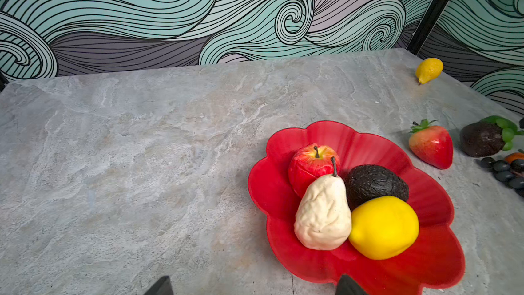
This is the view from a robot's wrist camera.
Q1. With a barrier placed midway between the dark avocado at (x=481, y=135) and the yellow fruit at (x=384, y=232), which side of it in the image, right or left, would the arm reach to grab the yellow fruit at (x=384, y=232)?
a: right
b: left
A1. b

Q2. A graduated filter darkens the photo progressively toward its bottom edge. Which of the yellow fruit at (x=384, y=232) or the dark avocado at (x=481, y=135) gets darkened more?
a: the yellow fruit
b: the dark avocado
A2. a

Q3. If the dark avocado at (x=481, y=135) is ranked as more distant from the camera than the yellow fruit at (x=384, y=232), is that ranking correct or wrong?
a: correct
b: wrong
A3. a

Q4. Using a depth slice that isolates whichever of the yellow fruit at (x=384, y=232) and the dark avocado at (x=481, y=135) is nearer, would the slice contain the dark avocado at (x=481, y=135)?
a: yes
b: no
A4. b

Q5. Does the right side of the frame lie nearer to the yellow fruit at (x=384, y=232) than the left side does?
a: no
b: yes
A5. b

